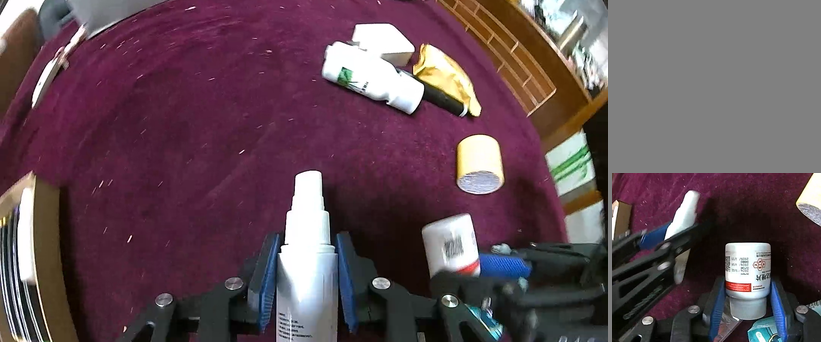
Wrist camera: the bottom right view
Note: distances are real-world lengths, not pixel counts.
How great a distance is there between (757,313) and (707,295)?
0.039 metres

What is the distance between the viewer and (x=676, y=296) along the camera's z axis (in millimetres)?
194

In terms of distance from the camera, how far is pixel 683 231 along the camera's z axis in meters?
0.144

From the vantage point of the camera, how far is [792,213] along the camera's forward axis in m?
0.114

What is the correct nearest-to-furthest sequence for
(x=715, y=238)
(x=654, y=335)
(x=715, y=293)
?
(x=654, y=335) < (x=715, y=293) < (x=715, y=238)

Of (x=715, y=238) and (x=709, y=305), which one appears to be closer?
(x=709, y=305)

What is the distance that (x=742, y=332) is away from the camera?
136 millimetres

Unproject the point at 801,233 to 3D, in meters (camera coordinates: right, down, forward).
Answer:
(0.066, -0.019, 0.109)

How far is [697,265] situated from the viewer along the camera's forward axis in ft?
0.566

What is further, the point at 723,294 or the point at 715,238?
the point at 715,238

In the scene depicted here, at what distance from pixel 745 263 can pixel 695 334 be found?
0.187ft

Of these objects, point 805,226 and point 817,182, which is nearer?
point 817,182

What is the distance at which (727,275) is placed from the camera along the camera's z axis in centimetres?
11.4

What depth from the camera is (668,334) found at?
0.242ft

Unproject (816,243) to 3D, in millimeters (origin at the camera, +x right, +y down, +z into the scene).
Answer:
(75, -9, 102)

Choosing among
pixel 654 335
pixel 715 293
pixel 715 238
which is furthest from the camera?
pixel 715 238

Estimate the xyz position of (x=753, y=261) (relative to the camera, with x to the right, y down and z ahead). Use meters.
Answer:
(0.024, 0.003, 0.103)

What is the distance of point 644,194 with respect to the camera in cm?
27.6

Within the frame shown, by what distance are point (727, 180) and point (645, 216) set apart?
0.176m

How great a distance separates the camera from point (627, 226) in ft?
1.003

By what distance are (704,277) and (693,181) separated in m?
0.122

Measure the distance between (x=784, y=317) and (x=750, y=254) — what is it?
0.157 feet
